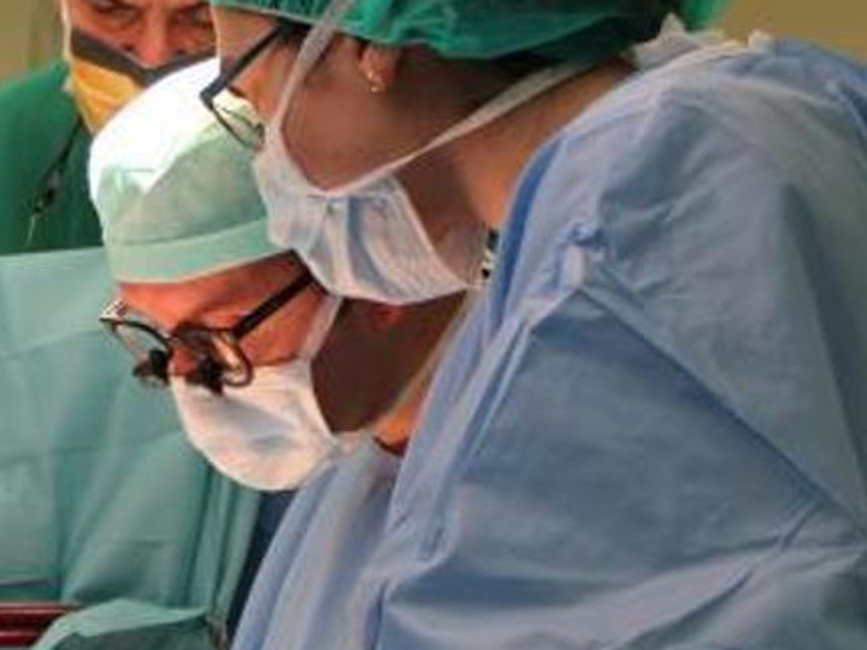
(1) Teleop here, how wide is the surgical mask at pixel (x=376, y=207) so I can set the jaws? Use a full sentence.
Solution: Width-wise, the surgical mask at pixel (x=376, y=207) comes in at 0.16 m.
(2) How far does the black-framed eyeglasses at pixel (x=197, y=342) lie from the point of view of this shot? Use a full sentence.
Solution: The scene depth at the black-framed eyeglasses at pixel (x=197, y=342) is 2.53 m.
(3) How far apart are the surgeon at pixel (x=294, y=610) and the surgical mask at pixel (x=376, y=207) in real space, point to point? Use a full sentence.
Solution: Measured point to point, the surgeon at pixel (x=294, y=610) and the surgical mask at pixel (x=376, y=207) are 0.35 m apart.
